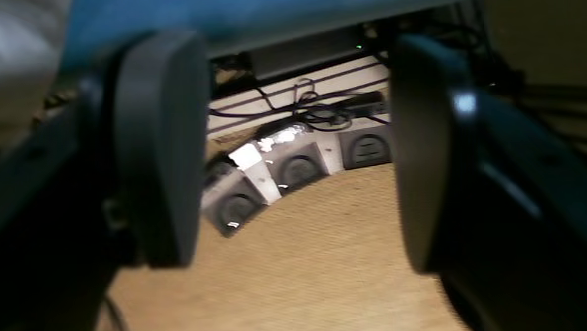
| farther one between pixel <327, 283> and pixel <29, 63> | pixel <327, 283> |
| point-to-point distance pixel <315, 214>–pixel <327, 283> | 5.1 inches |
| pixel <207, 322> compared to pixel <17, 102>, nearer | pixel <17, 102> |
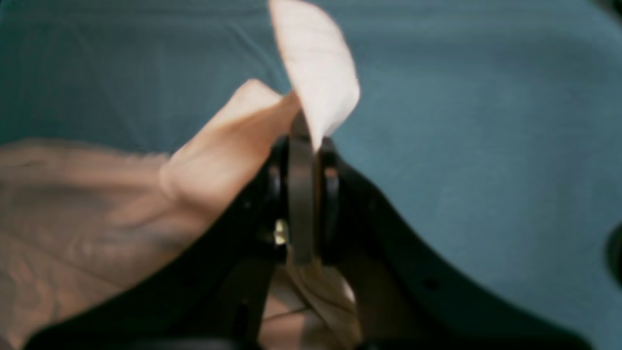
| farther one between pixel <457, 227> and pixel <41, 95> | pixel <41, 95> |
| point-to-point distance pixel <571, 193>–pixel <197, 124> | 11.5 inches |
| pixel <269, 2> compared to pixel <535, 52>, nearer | pixel <535, 52> |
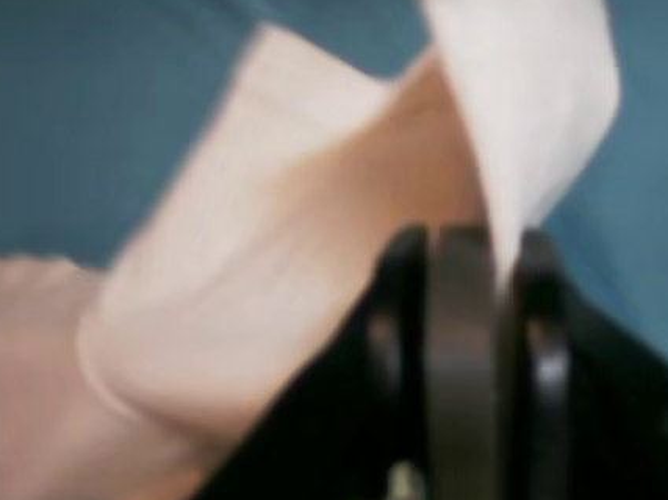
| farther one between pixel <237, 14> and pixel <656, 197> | pixel <237, 14> |
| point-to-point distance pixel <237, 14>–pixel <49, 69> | 2.8 inches |
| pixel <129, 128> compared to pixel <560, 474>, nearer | pixel <560, 474> |
